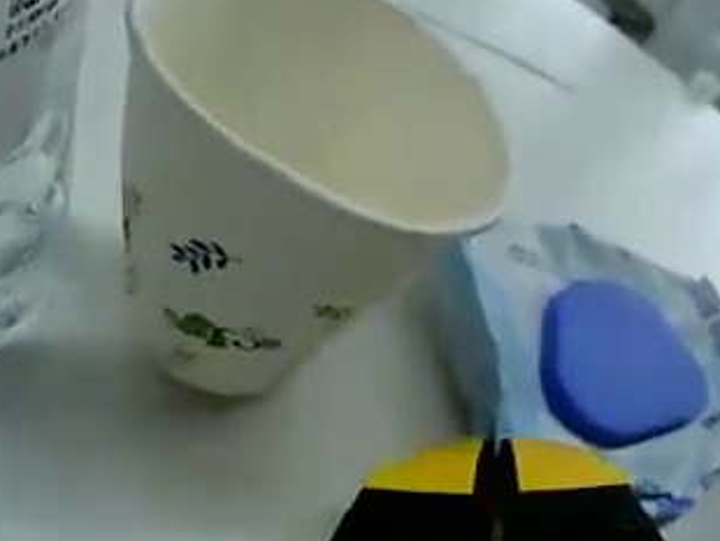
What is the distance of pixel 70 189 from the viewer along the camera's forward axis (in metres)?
0.13

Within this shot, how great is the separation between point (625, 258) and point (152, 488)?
220mm

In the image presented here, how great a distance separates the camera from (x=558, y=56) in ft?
1.52

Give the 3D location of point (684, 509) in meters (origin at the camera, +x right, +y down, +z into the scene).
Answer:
(0.119, 0.099, 0.146)

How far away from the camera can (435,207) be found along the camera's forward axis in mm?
91

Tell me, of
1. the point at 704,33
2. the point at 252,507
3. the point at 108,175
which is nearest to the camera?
the point at 252,507

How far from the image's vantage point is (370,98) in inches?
4.18

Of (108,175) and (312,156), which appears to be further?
(108,175)

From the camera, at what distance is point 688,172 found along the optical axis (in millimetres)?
453

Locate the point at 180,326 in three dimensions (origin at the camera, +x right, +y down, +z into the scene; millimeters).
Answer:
(-35, 11, 89)

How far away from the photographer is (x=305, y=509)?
0.11 meters

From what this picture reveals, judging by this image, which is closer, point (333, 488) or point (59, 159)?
point (59, 159)

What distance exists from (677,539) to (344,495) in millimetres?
132

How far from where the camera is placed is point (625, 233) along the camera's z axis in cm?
27.2

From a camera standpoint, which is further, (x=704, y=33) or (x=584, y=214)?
(x=704, y=33)

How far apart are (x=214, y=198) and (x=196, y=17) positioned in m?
0.04

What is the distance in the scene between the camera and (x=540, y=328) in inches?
6.61

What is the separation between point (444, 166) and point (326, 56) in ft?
0.13

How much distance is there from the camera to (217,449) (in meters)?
0.11

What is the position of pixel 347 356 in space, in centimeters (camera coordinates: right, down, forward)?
(-0.4, 2.4, 14.0)

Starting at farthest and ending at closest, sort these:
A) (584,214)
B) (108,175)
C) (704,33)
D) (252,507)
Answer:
(704,33) → (584,214) → (108,175) → (252,507)

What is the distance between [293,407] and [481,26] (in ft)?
1.28
